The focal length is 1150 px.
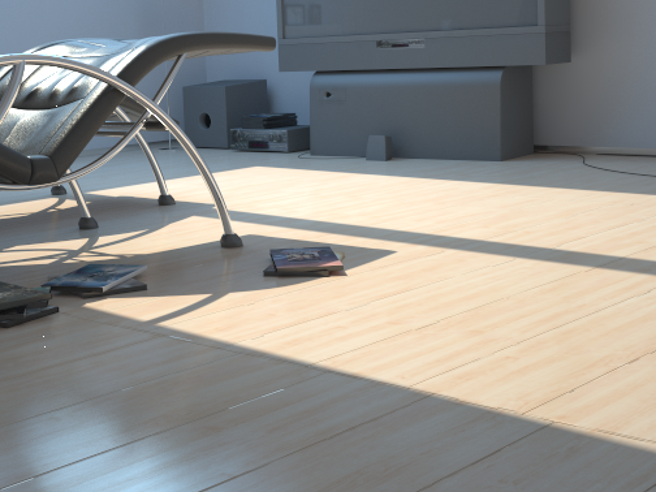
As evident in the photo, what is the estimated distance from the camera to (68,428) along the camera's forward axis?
2.04 meters

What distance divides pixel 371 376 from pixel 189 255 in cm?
148

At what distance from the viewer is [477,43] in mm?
6129

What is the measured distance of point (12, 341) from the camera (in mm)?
2659

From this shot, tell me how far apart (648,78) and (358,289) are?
3438mm

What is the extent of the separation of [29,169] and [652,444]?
6.37 ft

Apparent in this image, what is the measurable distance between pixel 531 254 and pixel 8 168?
1.57m

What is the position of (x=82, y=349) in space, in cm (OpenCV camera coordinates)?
(-55, 23, 258)

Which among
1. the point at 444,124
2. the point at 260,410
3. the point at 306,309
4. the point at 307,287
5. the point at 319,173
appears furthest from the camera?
the point at 444,124

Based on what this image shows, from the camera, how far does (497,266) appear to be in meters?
3.40

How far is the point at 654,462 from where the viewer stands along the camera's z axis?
1.86 meters

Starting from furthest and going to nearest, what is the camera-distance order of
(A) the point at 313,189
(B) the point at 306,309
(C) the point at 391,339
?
(A) the point at 313,189, (B) the point at 306,309, (C) the point at 391,339

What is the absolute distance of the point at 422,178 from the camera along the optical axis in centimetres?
550

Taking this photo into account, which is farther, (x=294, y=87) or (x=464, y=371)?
(x=294, y=87)

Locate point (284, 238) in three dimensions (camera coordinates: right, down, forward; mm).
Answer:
(-150, -25, 3958)

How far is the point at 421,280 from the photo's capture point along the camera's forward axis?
322 cm

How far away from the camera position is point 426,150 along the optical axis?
6358 millimetres

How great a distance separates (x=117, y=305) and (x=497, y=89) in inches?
138

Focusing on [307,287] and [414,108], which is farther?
[414,108]

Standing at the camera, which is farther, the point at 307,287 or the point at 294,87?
the point at 294,87

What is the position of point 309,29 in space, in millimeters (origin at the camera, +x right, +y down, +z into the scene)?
(-108, -1271, 6732)

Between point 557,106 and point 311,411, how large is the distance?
180 inches

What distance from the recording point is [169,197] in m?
4.89
